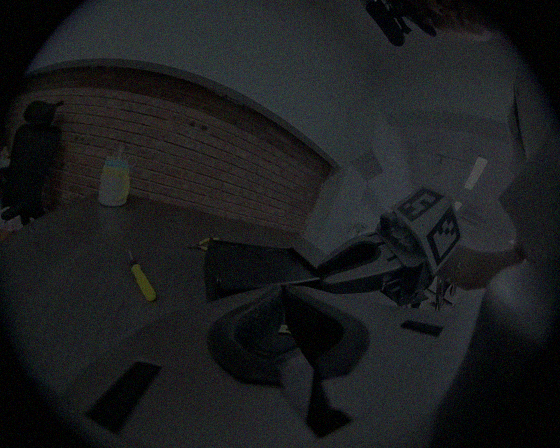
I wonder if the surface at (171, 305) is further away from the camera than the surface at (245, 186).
No
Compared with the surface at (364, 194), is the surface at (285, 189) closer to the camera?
Yes
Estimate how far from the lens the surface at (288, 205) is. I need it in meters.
1.060
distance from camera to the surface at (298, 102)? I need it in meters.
0.668
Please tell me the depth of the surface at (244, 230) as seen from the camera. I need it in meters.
0.637
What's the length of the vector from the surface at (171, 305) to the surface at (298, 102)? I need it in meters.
1.079
